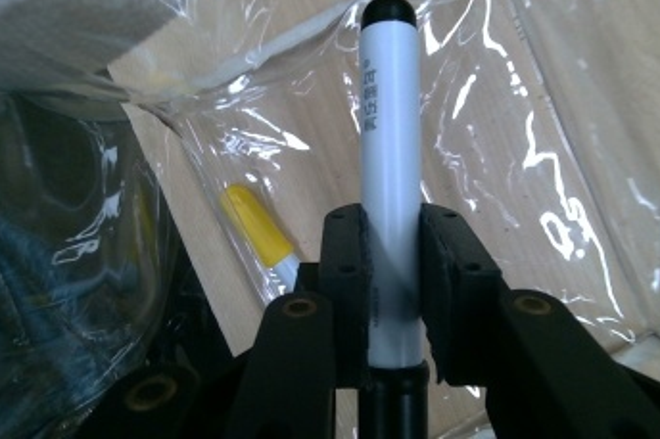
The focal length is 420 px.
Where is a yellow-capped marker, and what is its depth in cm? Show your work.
Pixel: (258, 229)
Edge pixels: (250, 242), (275, 224)
Apparent size = √((275 - 250)² + (242 - 224)²) = 31 px
Actual size ≈ 1.6 cm
Depth = focal length × actual size / apparent size = 420 × 1.6 / 31 = 21.7 cm
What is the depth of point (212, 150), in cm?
22.5
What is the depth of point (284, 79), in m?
0.22
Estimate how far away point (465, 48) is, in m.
0.23
